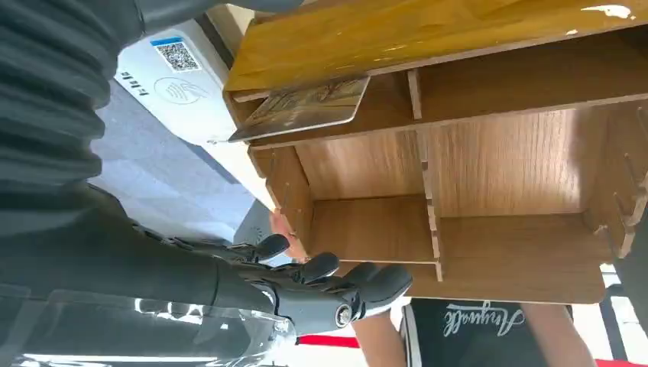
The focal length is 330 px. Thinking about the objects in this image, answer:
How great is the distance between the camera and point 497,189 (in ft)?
0.78

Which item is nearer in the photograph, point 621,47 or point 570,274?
point 621,47

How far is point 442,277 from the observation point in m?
0.24

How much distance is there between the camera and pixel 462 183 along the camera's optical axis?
0.24 metres

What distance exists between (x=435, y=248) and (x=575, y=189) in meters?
0.10

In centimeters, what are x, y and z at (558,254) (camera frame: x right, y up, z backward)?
(16.2, -4.8, -22.7)

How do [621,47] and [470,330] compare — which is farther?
[470,330]

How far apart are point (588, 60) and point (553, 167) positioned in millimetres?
84

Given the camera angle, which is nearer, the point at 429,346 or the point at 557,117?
the point at 557,117

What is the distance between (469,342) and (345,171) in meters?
0.72

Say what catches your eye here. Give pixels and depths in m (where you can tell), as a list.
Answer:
- white sensor (172, 85): 0.240 m
- card (302, 107): 0.147 m
- wooden divided box (428, 222)

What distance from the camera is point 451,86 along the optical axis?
172 mm

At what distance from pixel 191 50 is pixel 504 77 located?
0.603ft

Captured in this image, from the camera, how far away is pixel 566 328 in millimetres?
708

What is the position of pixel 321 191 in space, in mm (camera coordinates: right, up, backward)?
(-3, -5, -283)

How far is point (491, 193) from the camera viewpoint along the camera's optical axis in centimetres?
24.2

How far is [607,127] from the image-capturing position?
0.624ft

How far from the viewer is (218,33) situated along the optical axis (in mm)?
221
